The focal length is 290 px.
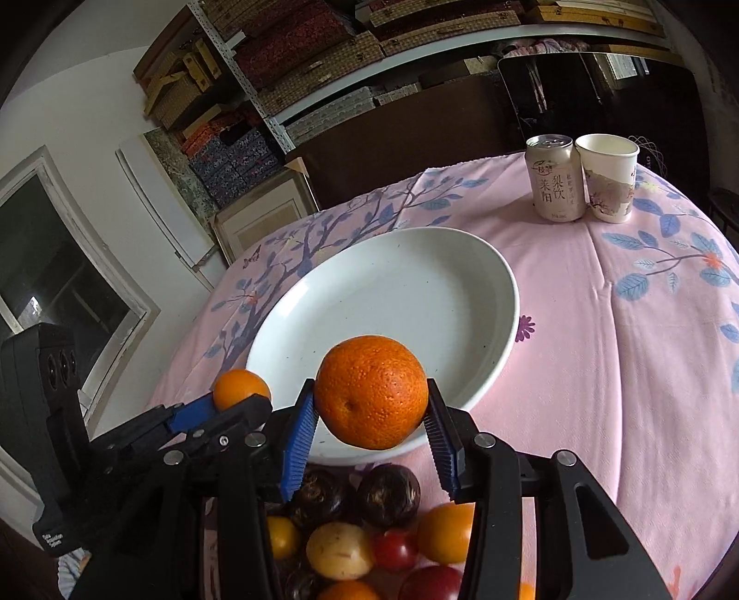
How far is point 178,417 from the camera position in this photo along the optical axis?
15.1 centimetres

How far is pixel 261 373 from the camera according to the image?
260 mm

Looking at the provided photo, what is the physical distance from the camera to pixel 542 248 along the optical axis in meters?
0.242

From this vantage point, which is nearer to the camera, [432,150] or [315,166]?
[432,150]

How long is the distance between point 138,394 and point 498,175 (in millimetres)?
1433

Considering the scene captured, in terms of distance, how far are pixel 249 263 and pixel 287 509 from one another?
549 mm

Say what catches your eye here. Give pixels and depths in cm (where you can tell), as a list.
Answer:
- drink can (555, 179): 22.0 cm
- paper cup (608, 178)
- pink floral tablecloth (624, 351)

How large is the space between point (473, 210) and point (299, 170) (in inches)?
37.18

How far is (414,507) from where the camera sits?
13.5cm

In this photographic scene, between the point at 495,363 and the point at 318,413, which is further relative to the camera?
the point at 495,363

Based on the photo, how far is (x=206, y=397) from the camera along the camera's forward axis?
0.543 ft

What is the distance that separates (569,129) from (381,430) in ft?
3.562

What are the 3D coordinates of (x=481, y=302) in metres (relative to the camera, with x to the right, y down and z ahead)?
(0.089, -0.011, 0.221)

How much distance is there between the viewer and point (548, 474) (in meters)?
0.061

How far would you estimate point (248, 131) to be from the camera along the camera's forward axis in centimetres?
113.8

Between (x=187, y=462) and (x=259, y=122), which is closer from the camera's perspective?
(x=187, y=462)

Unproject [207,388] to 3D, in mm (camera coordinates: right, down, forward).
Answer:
(-225, 101, 335)

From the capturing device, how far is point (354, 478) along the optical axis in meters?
0.177
